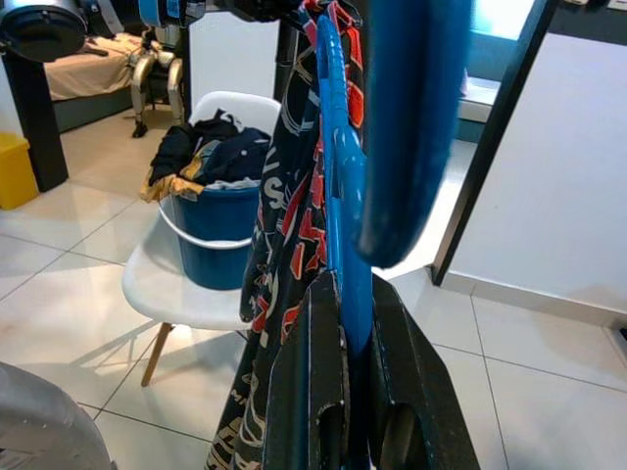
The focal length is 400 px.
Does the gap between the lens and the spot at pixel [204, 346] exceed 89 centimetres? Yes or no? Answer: Yes.
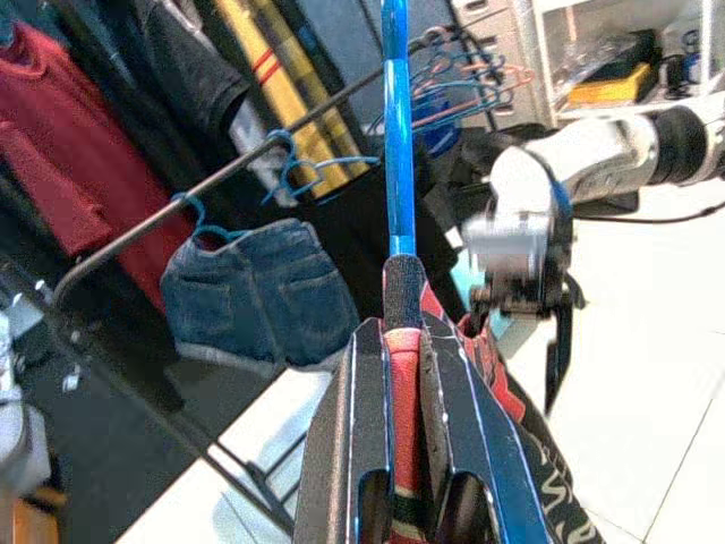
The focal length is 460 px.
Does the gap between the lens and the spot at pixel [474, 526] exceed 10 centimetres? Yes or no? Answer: No.
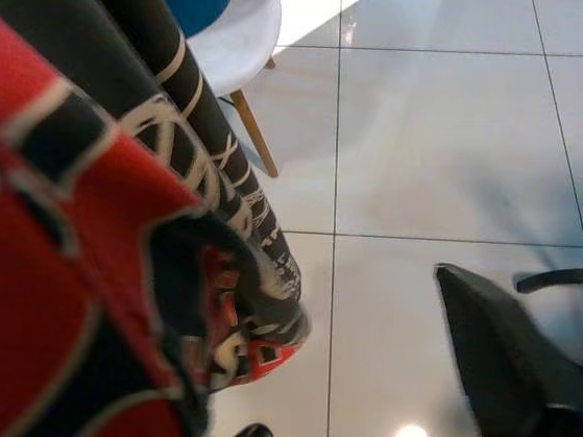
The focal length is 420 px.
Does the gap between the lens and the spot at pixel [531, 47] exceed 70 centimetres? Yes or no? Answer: Yes.
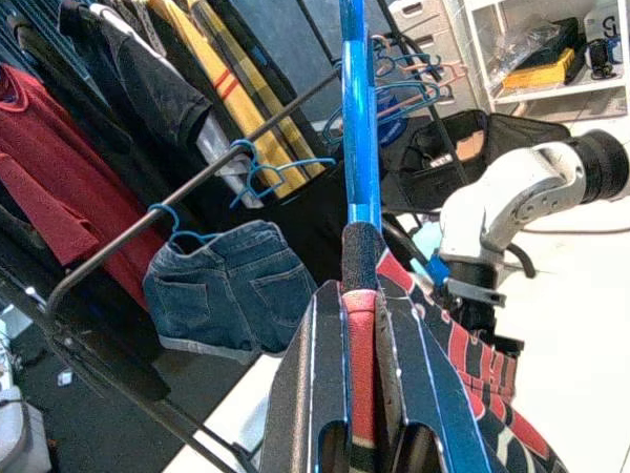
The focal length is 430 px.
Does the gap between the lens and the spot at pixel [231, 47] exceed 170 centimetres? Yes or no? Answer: No.
